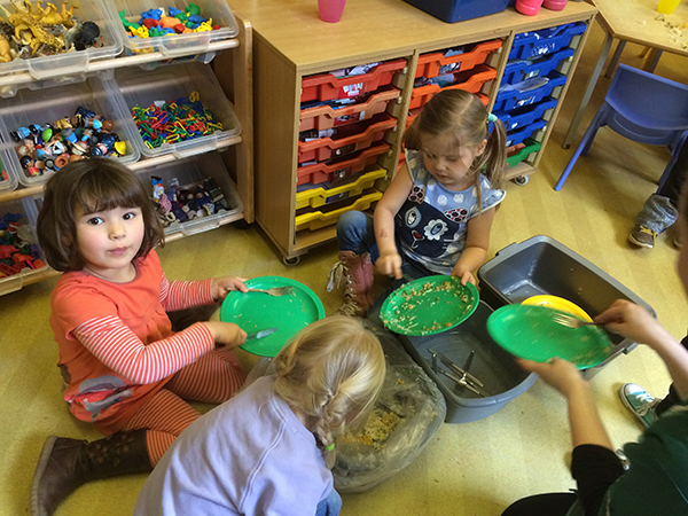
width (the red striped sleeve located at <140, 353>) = 0.09 m
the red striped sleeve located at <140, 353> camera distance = 1.54 m
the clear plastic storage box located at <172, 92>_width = 0.30 m
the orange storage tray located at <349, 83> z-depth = 1.90 m
